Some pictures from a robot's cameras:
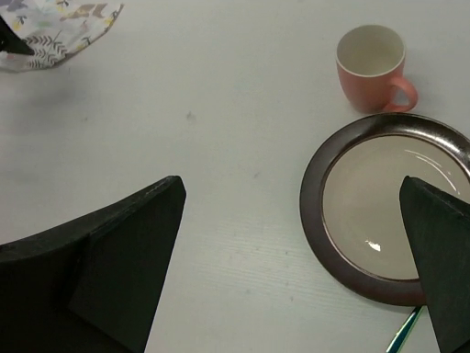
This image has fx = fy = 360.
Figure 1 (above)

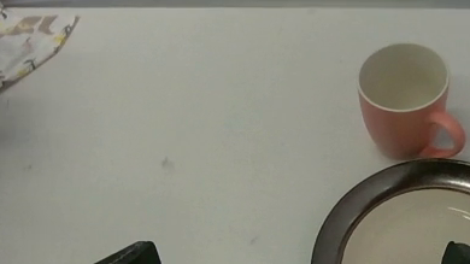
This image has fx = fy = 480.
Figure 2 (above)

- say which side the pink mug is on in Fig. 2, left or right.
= right
